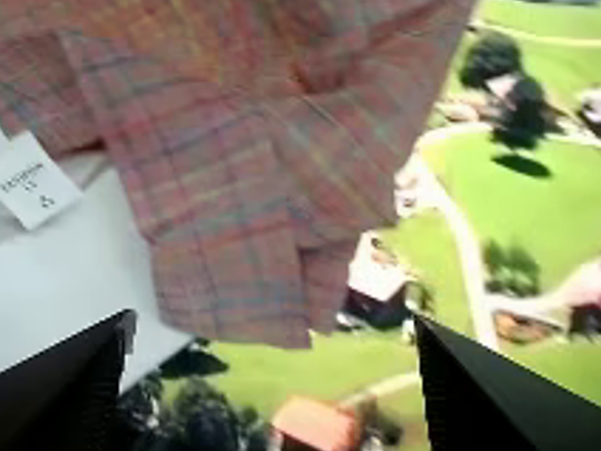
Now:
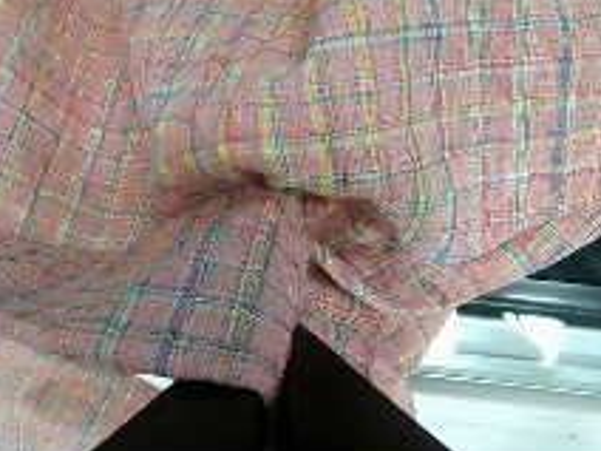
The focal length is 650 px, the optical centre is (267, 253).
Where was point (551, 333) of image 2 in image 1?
out of view
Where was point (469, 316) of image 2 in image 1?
out of view
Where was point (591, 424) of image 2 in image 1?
out of view
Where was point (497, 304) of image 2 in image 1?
out of view
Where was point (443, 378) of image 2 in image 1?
out of view
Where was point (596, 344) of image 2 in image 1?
out of view
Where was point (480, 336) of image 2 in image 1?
out of view
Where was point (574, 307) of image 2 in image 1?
out of view
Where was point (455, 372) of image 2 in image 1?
out of view
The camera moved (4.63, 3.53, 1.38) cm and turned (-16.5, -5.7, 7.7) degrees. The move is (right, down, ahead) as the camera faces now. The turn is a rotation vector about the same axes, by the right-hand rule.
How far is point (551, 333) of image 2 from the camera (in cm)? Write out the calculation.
In image 1: out of view, so can't triangulate
Estimated depth ≈ 33.0 cm
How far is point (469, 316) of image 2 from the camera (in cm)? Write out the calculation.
In image 1: out of view, so can't triangulate
Estimated depth ≈ 33.4 cm
